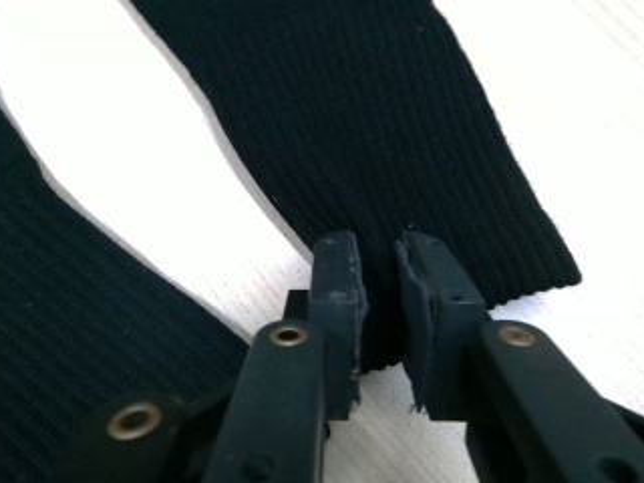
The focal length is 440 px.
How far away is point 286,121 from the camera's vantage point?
0.403ft

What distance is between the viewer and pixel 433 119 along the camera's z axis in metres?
0.125

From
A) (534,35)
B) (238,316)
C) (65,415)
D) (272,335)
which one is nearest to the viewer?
(272,335)

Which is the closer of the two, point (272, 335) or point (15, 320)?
point (272, 335)

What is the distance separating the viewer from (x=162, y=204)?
0.115 metres

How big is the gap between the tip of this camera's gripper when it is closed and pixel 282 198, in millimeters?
30

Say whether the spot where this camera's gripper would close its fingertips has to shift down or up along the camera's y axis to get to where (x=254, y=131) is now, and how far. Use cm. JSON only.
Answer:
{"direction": "up", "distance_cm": 3.7}

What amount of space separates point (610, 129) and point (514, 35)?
1.67 inches

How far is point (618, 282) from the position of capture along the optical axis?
0.121m

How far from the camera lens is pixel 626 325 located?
0.118 m

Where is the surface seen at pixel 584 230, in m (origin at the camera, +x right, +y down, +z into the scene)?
(0.076, -0.003, 0.123)

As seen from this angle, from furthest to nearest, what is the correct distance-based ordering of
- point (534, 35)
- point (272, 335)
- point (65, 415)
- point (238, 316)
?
point (534, 35), point (238, 316), point (65, 415), point (272, 335)

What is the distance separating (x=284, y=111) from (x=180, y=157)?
3.1 centimetres

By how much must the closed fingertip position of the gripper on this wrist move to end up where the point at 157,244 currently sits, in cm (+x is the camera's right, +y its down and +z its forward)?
(-5.5, -0.6, 0.1)

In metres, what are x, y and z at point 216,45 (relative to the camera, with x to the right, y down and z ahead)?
(-0.030, -0.057, 0.127)

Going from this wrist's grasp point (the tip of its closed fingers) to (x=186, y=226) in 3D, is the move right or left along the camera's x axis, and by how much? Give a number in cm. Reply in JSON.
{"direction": "left", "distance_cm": 4.8}

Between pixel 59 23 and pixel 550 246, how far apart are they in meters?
0.143

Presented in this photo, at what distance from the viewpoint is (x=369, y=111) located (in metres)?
0.125

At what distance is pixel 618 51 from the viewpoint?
0.456ft

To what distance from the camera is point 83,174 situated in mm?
115

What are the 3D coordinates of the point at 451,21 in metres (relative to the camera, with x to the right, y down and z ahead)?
(0.041, -0.070, 0.137)

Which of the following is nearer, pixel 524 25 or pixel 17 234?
pixel 17 234

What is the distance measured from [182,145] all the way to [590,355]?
0.124m

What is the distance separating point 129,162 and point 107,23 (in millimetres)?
44

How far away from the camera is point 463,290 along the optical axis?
7.4 centimetres

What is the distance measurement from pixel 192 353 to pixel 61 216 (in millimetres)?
52

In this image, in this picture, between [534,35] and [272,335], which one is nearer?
[272,335]
